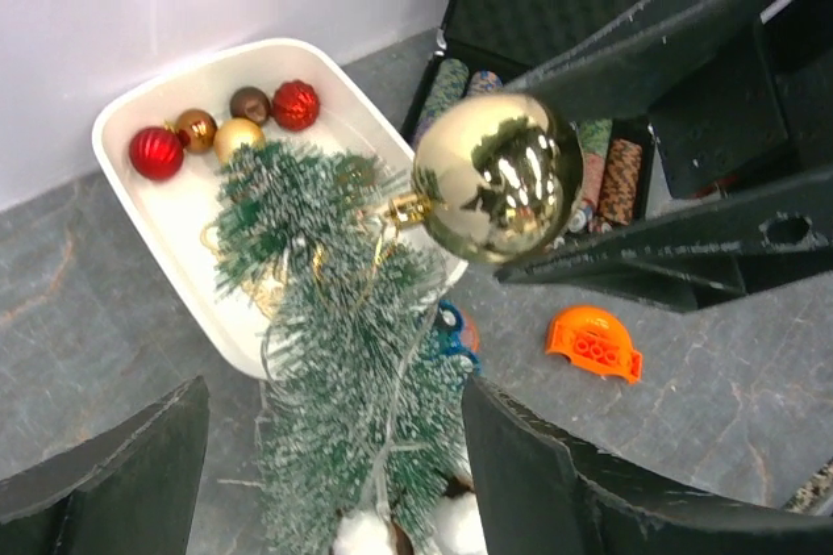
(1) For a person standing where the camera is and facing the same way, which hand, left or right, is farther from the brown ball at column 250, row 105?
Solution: right
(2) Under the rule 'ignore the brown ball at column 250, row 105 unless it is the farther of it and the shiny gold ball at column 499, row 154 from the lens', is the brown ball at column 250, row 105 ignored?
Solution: no
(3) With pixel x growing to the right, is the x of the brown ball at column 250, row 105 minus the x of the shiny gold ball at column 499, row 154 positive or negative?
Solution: negative
